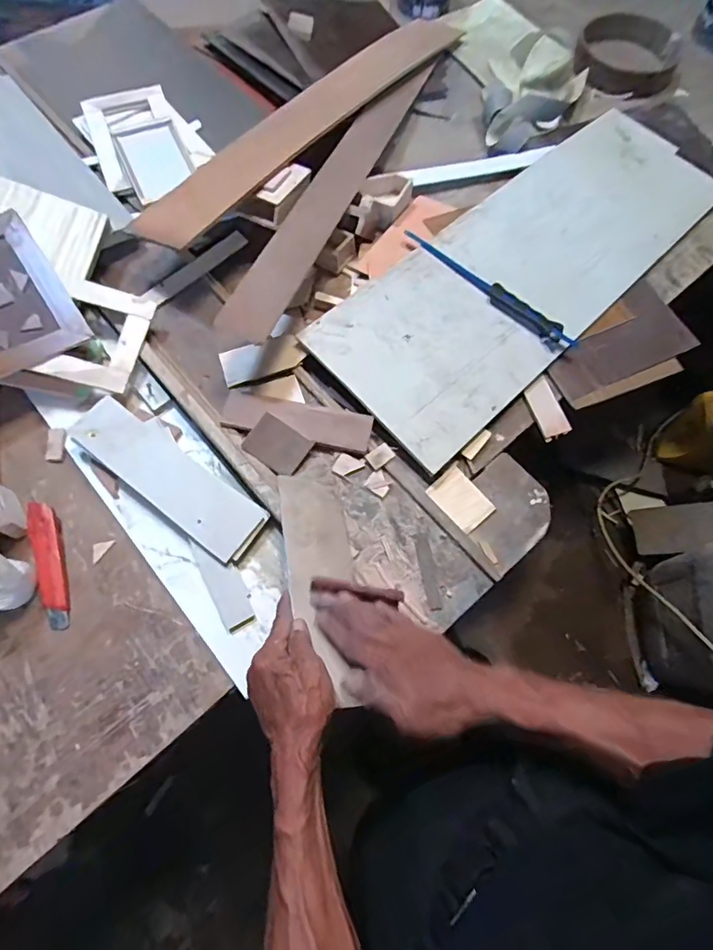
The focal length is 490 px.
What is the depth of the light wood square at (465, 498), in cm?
61.3
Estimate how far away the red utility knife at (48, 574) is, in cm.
56.2
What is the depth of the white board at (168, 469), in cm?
58.8
